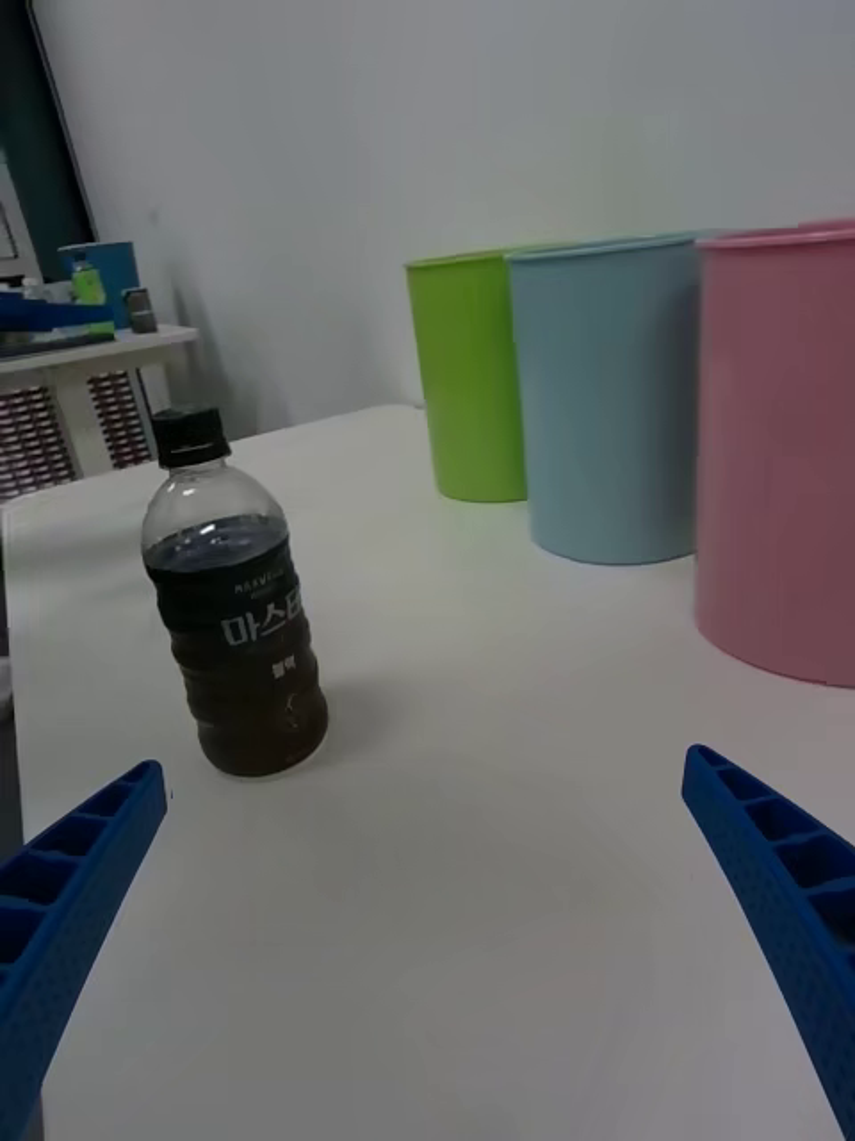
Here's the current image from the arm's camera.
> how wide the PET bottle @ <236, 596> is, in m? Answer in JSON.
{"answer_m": 0.07}
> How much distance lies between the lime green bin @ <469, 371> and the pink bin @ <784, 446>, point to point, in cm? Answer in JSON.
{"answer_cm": 34}
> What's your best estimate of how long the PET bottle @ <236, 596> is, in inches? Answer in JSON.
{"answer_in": 7}
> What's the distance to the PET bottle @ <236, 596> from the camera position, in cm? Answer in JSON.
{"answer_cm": 31}
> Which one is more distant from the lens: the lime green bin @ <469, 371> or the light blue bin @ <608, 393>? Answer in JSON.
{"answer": "lime green bin"}
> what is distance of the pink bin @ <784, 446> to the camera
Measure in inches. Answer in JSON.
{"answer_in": 13}
